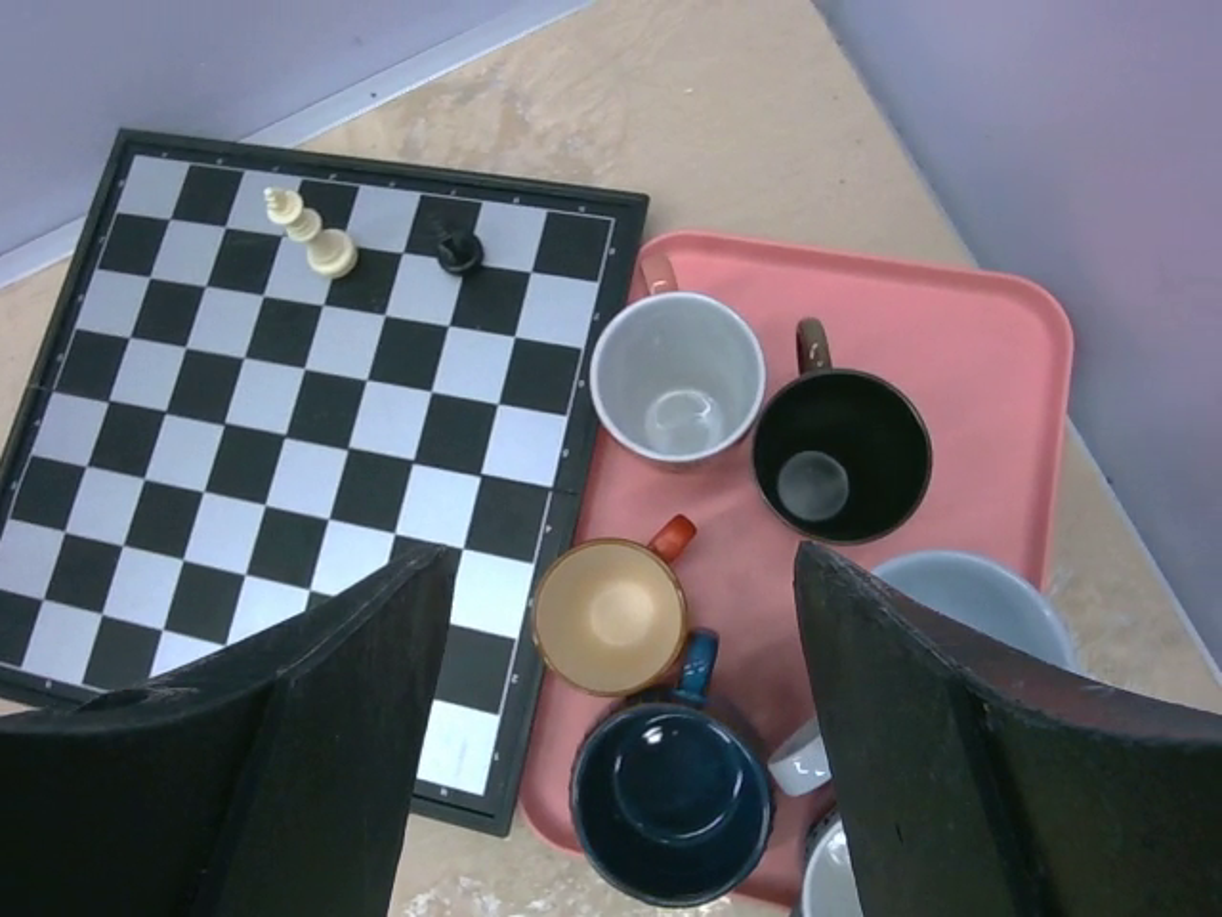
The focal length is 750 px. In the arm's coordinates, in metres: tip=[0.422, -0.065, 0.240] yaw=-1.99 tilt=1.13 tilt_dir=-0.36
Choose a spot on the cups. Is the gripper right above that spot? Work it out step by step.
Cups: pixel (678, 375)
Spot straight below the gripper: (678, 611)
Offset right in the image ≈ 0.000 m
Offset up in the image ≈ 0.113 m
Image right, in the arm's axes = (cos(yaw), sin(yaw)) = (cos(-1.99), sin(-1.99)) = (-0.407, -0.913)
Image up, in the arm's axes = (-sin(yaw), cos(yaw)) = (0.913, -0.407)
Move = offset right · image right + offset up · image up = 0.000 · (-0.407, -0.913) + 0.113 · (0.913, -0.407) = (0.103, -0.046) m
Goal = tip + move = (0.422, -0.065) + (0.103, -0.046) = (0.525, -0.111) m
Length of the move = √(0.103² + (-0.046)²) = 0.113 m
Lined up (within 0.02 m)? 0.113 ≥ 0.02, so no
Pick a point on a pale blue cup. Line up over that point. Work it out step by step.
Pale blue cup: pixel (974, 602)
Spot straight below the gripper: (678, 611)
Offset right in the image ≈ 0.111 m
Offset up in the image ≈ 0.000 m
Image right, in the arm's axes = (cos(yaw), sin(yaw)) = (cos(-1.99), sin(-1.99)) = (-0.407, -0.913)
Image up, in the arm's axes = (-sin(yaw), cos(yaw)) = (0.913, -0.407)
Move = offset right · image right + offset up · image up = 0.111 · (-0.407, -0.913) + 0.000 · (0.913, -0.407) = (-0.045, -0.101) m
Goal = tip + move = (0.422, -0.065) + (-0.045, -0.101) = (0.377, -0.166) m
Length of the move = √((-0.045)² + (-0.101)²) = 0.111 m
Lined up before moving (within 0.02 m)? 0.111 ≥ 0.02, so no
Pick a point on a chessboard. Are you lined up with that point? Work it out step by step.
Chessboard: pixel (251, 440)
Spot straight below the gripper: (678, 611)
Offset right in the image ≈ -0.220 m
Offset up in the image ≈ 0.090 m
Image right, in the arm's axes = (cos(yaw), sin(yaw)) = (cos(-1.99), sin(-1.99)) = (-0.407, -0.913)
Image up, in the arm's axes = (-sin(yaw), cos(yaw)) = (0.913, -0.407)
Move = offset right · image right + offset up · image up = -0.220 · (-0.407, -0.913) + 0.090 · (0.913, -0.407) = (0.172, 0.164) m
Goal = tip + move = (0.422, -0.065) + (0.172, 0.164) = (0.594, 0.099) m
Length of the move = √(0.172² + 0.164²) = 0.238 m
Lined up (within 0.02 m)? 0.238 ≥ 0.02, so no
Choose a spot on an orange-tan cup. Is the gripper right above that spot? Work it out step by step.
Orange-tan cup: pixel (611, 616)
Spot straight below the gripper: (678, 611)
Offset right in the image ≈ -0.029 m
Offset up in the image ≈ -0.001 m
Image right, in the arm's axes = (cos(yaw), sin(yaw)) = (cos(-1.99), sin(-1.99)) = (-0.407, -0.913)
Image up, in the arm's axes = (-sin(yaw), cos(yaw)) = (0.913, -0.407)
Move = offset right · image right + offset up · image up = -0.029 · (-0.407, -0.913) + (-0.001) · (0.913, -0.407) = (0.011, 0.027) m
Goal = tip + move = (0.422, -0.065) + (0.011, 0.027) = (0.433, -0.038) m
Length of the move = √(0.011² + 0.027²) = 0.029 m
Lined up (within 0.02 m)? 0.029 ≥ 0.02, so no
